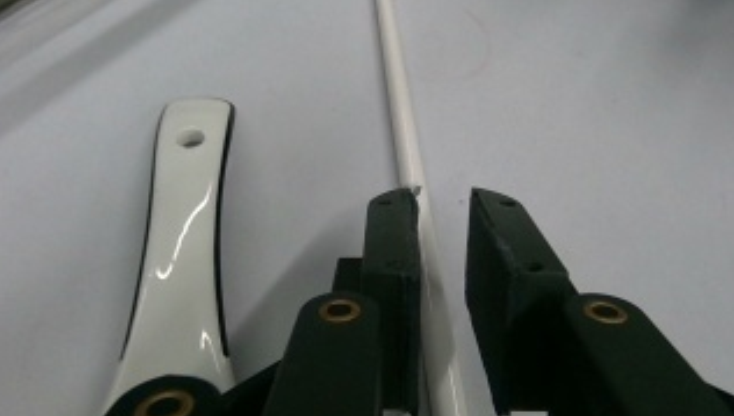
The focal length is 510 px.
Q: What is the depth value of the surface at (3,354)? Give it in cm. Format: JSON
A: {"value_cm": 10.4}
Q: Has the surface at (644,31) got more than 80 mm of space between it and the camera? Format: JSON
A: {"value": true}
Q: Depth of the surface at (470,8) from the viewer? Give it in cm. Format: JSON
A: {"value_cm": 17.0}
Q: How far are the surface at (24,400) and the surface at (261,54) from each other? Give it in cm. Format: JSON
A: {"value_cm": 10.1}
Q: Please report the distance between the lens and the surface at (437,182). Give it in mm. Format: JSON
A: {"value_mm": 135}
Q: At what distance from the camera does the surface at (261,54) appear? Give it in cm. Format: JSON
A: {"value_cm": 14.9}
